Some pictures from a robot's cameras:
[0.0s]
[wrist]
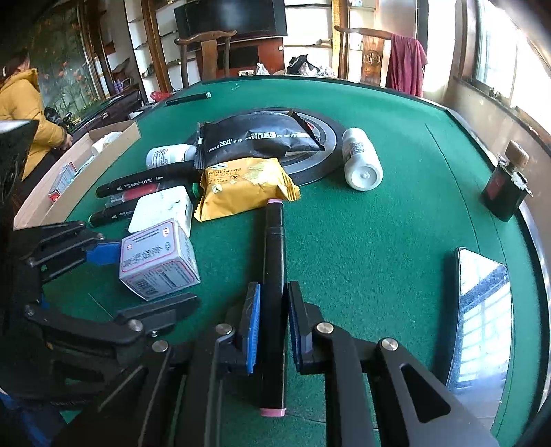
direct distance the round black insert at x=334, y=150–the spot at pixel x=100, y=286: 0.285 m
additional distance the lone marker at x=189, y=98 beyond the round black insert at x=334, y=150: 0.211 m
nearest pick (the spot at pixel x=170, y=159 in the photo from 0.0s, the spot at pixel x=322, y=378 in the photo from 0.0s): the spot at pixel x=322, y=378 in the photo from 0.0s
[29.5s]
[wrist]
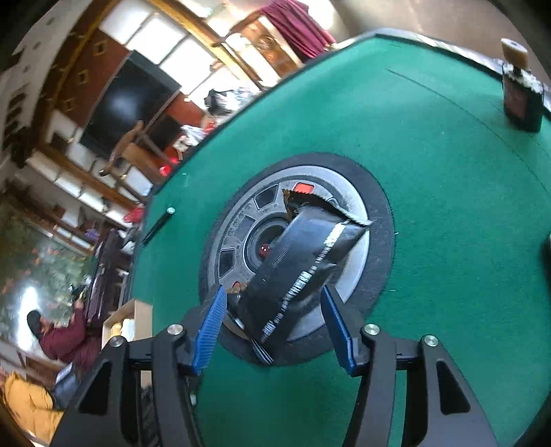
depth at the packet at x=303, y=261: 0.139 m
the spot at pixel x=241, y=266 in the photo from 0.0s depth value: 0.146 m
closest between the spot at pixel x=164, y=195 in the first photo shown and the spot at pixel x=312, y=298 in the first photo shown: the spot at pixel x=312, y=298 in the first photo shown
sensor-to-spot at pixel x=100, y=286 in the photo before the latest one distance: 0.140 m
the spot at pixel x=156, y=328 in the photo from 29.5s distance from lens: 0.282 m
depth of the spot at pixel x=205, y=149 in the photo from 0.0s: 0.187 m
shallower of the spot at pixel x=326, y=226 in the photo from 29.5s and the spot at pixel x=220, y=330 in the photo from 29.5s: the spot at pixel x=326, y=226 in the photo from 29.5s
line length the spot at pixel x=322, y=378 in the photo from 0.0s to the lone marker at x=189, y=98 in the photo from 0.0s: 0.606 m
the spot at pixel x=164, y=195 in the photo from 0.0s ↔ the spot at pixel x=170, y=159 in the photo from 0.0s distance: 0.057 m
